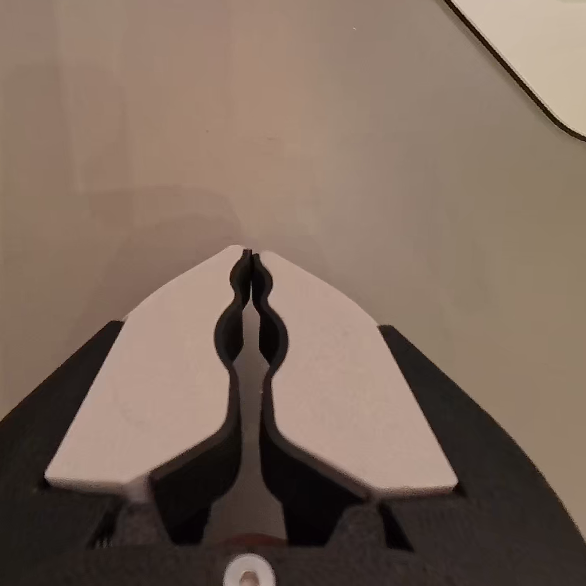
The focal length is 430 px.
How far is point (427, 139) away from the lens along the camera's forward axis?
0.202m

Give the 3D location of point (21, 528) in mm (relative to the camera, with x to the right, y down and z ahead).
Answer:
(-37, 32, 57)

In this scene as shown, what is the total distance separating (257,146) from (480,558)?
16.4 cm

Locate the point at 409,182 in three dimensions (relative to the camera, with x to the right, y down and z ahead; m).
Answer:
(0.049, -0.049, 0.194)

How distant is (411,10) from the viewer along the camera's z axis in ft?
0.726

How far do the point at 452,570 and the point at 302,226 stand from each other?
137mm

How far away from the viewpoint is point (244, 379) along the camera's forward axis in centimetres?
15.8

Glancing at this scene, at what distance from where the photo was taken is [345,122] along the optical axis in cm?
19.6

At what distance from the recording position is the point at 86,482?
6.3 cm

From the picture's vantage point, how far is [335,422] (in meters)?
0.076

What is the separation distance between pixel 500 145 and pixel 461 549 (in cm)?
19.2

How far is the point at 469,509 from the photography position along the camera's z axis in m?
0.066

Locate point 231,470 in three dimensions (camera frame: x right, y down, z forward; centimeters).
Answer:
(-1.1, 3.1, 7.6)

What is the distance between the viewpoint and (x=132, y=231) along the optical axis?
6.48 inches

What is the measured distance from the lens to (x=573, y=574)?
60 millimetres
